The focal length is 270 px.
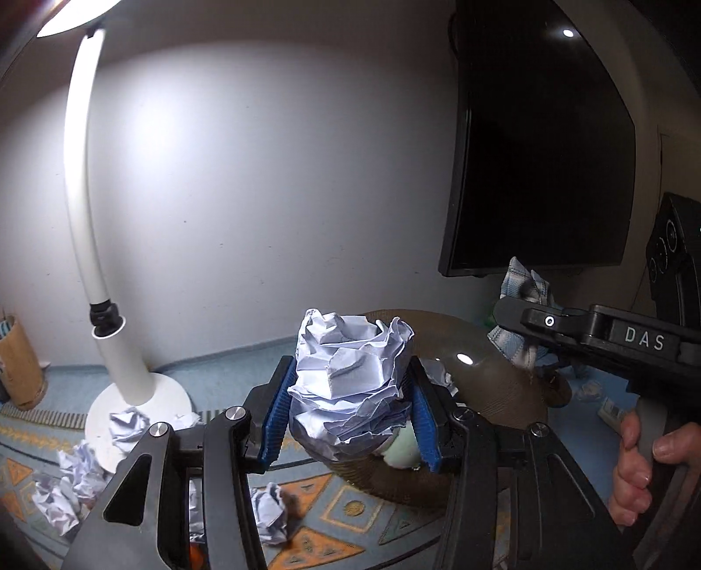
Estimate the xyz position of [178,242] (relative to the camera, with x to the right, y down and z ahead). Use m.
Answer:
(-0.212, -0.063, 0.288)

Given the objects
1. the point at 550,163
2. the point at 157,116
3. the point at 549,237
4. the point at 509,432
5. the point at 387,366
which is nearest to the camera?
the point at 509,432

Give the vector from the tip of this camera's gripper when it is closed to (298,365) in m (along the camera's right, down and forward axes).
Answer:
(-0.018, -0.009, -0.037)

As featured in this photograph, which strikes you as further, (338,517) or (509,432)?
(338,517)

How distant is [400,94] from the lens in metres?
0.306

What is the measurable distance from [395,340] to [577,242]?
58.3 centimetres

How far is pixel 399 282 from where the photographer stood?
0.436 meters

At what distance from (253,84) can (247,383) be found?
381mm

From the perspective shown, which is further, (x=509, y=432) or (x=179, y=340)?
(x=179, y=340)

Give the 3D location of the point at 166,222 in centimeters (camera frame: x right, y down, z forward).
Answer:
(-22.4, -8.7, 27.1)

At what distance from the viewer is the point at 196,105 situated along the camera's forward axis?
0.738 feet

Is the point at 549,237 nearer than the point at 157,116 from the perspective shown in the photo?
No

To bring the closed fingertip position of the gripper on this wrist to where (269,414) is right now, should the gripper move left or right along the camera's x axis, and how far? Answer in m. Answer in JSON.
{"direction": "left", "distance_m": 0.023}

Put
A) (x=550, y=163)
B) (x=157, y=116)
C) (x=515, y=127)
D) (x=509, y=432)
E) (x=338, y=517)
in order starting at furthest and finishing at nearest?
(x=550, y=163) > (x=515, y=127) > (x=157, y=116) > (x=338, y=517) > (x=509, y=432)

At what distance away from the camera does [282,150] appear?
290mm

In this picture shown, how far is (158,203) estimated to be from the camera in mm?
257

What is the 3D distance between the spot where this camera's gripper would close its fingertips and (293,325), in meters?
0.281

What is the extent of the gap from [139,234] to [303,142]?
9.43 inches

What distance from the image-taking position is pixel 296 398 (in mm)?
88

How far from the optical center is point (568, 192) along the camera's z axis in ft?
1.123

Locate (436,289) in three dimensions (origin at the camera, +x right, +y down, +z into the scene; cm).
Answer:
(16.1, -0.6, 47.3)

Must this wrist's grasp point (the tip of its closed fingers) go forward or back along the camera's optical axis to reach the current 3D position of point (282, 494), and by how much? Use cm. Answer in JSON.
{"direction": "forward", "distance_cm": 6.8}

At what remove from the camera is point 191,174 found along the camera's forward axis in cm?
26.1

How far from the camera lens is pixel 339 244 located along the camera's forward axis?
0.371 metres

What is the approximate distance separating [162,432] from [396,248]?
0.389 metres

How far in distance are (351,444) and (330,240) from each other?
12.17 inches

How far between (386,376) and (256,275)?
0.296 metres
